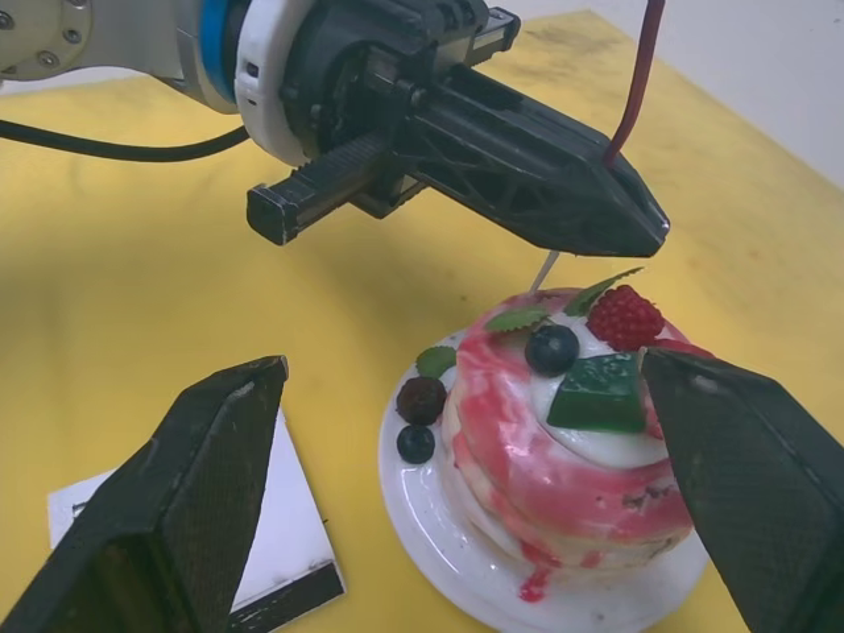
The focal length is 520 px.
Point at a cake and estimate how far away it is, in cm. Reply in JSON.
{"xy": [574, 414], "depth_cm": 13.2}
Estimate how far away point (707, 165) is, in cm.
34.2
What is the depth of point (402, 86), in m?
0.14
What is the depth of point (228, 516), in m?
0.07
